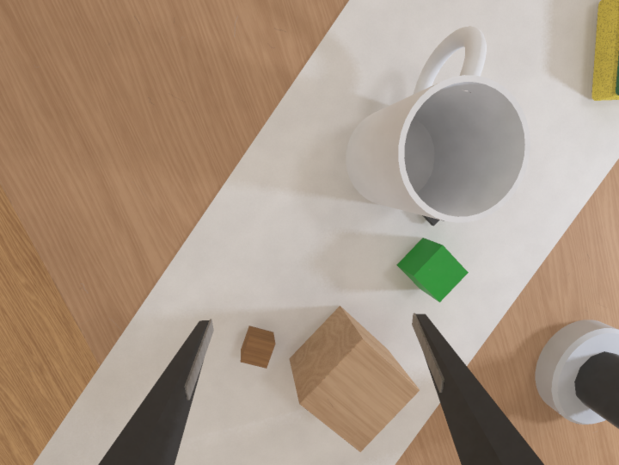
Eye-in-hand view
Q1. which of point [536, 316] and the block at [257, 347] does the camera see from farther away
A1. point [536, 316]

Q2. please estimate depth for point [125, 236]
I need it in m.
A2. 0.245

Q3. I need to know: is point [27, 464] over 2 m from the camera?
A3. no

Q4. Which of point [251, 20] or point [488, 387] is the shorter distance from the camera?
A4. point [251, 20]

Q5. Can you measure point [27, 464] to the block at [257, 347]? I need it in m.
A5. 1.027

